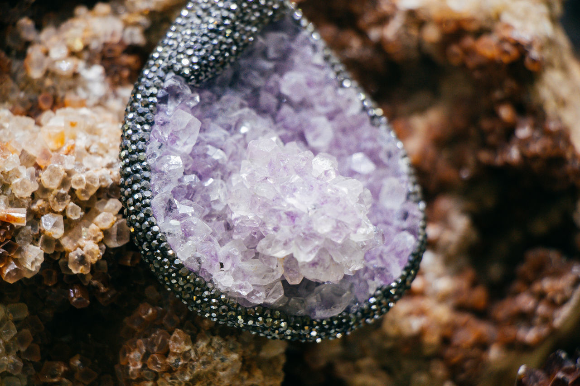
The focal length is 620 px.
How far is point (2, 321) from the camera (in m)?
0.069
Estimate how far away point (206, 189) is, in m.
0.069
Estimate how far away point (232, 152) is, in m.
0.073
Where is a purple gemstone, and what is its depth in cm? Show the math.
Pixel: (281, 181)
Endpoints: (172, 74), (369, 295)
Apparent span = √((369 − 172)² + (295 − 74)²) = 296 px
Actual span ≈ 3.3 cm
Distance from the camera = focal length × actual span ÷ apparent span = 620 × 3.3 ÷ 296 = 6.9 cm
